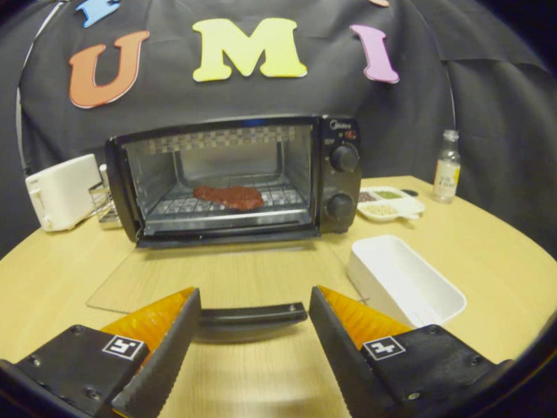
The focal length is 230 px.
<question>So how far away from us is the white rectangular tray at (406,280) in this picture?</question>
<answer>I'd say 22.7 centimeters.</answer>
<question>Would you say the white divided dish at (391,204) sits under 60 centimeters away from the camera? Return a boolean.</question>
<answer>true</answer>
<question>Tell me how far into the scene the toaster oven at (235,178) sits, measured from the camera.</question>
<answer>It's 48.4 centimeters away.</answer>
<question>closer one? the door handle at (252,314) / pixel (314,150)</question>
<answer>The closer one is the door handle at (252,314).</answer>
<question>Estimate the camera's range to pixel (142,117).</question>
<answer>52.5 centimeters.</answer>
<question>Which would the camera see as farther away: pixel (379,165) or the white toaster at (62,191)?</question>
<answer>That's pixel (379,165).</answer>
